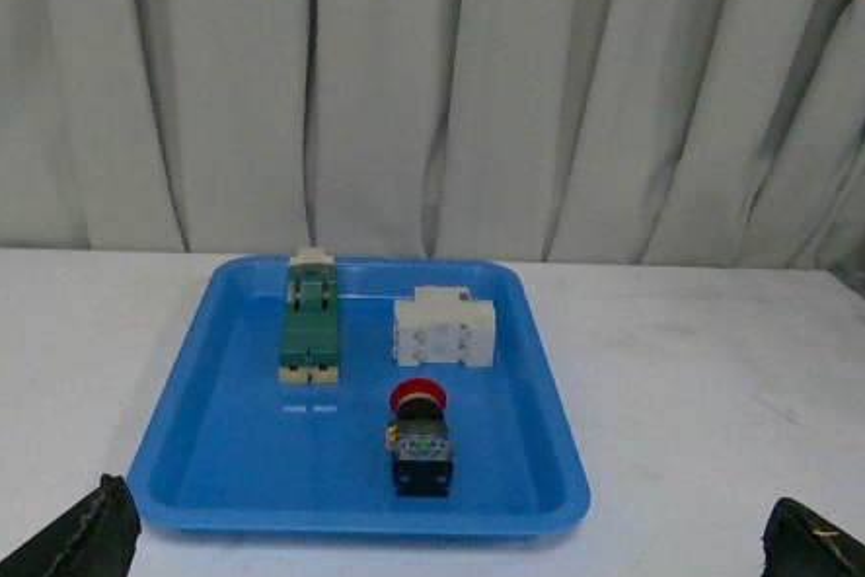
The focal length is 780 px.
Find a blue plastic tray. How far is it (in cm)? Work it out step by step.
Pixel: (244, 453)
Endpoints: (164, 392), (559, 401)
Size in pixels = √((559 - 164)² + (401 - 392)²) = 395 px
Actual size ≈ 26.1 cm
Depth = focal length · actual size / size in pixels = 780 · 26.1 / 395 = 51.5 cm
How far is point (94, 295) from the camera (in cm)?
69.2
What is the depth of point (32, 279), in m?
0.72
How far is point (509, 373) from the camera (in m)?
0.58
